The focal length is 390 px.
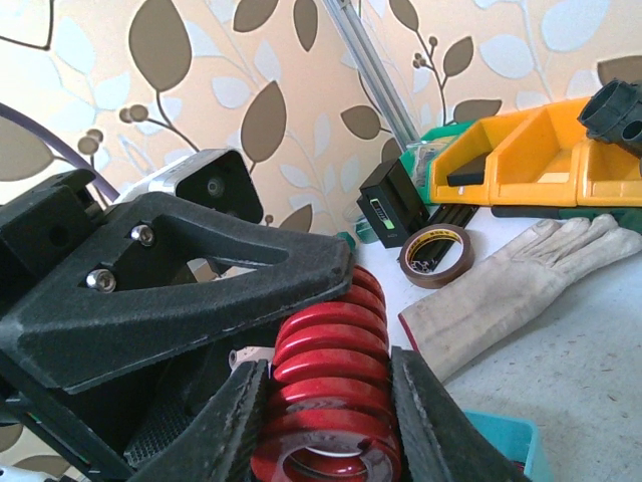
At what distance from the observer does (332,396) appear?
7.8 centimetres

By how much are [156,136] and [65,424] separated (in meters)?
0.602

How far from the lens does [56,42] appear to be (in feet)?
1.841

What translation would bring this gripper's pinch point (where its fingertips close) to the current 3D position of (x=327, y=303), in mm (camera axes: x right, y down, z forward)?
(1, -17, 3)

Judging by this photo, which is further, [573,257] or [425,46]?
[425,46]

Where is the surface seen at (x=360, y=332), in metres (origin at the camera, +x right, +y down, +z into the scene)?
(0.010, 0.022, 0.093)

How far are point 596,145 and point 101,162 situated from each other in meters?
0.674

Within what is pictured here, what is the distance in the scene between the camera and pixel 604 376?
0.314 meters

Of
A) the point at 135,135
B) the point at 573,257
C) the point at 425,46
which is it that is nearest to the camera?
the point at 573,257

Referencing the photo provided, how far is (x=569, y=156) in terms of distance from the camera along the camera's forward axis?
573 millimetres

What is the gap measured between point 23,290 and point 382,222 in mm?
565

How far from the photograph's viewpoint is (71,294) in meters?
0.097

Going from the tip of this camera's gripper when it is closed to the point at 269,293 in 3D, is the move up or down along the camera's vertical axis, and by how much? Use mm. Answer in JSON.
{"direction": "up", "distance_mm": 20}

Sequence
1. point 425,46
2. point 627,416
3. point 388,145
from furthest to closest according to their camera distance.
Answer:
point 388,145
point 425,46
point 627,416

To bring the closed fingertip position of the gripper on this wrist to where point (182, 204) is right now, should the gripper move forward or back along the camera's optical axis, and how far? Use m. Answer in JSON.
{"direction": "forward", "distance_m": 0.035}

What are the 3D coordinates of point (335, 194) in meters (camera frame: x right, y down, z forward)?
(0.036, -0.092, 0.797)

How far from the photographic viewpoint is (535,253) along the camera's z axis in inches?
16.88

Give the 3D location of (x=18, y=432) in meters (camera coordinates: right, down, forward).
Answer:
(-0.446, 0.287, 0.575)

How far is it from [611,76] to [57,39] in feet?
2.509

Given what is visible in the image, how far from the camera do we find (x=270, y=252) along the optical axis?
0.365ft

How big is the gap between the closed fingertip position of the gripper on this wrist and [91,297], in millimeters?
60

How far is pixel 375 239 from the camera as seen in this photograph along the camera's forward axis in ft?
2.318

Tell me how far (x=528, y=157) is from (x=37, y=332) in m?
0.620

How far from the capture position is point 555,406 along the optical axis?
0.316m

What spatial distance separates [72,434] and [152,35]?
661 mm

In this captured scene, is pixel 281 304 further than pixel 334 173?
No

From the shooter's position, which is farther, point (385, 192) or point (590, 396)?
point (385, 192)
